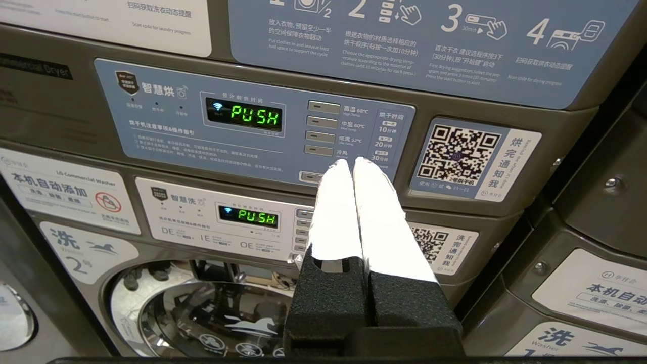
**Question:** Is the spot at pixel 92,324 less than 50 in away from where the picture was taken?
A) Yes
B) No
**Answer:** A)

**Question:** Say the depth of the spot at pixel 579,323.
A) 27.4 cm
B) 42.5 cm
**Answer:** B)

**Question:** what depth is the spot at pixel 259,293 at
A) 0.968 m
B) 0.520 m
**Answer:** B)

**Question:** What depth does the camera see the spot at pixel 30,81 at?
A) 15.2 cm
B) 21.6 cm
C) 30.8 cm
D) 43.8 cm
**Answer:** C)

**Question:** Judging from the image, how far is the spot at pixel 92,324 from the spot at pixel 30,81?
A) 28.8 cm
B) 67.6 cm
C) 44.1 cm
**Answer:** B)

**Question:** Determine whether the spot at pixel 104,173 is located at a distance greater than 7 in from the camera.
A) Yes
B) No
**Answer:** A)

